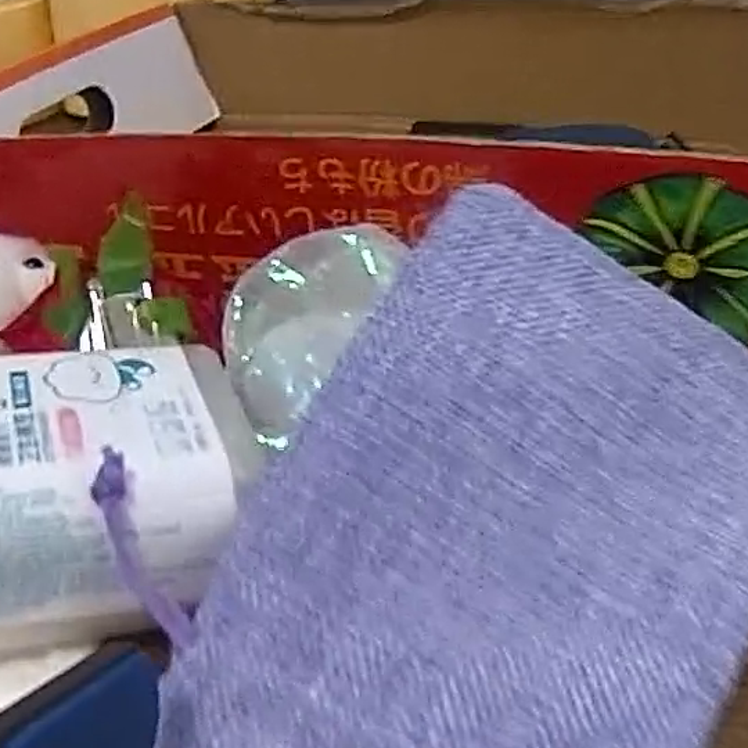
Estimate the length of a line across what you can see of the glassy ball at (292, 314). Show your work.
Physical size ≈ 4.3 cm
Opposite edges: (239, 397), (350, 226)
Size in pixels = √((350 − 239)² + (397 − 226)²) = 204 px
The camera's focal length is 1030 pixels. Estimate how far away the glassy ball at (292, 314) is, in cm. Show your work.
Distance = focal length × physical size ÷ size in pixels = 1030 × 4.3 ÷ 204 = 21.7 cm
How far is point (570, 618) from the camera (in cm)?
16.7
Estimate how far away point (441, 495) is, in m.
0.173
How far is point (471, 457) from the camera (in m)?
0.176
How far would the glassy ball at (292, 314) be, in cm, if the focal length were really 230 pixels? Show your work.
Distance = focal length × physical size ÷ size in pixels = 230 × 4.3 ÷ 204 = 4.8 cm
